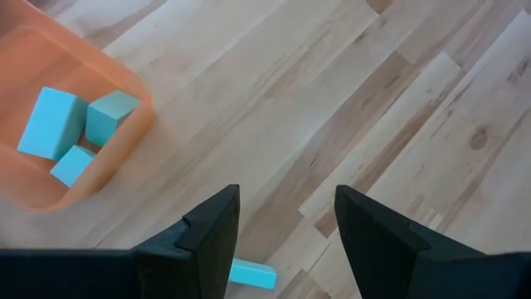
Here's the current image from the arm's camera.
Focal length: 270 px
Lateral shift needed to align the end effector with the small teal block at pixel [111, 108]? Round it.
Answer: left: 16 centimeters
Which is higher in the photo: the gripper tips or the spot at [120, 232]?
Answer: the gripper tips
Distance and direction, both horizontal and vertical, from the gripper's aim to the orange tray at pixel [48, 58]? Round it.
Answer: left: 24 centimeters and up: 5 centimeters
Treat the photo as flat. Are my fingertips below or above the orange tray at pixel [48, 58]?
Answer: below
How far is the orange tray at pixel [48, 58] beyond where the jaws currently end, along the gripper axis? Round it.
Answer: 19 centimeters
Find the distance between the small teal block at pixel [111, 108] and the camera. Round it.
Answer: 25 centimeters
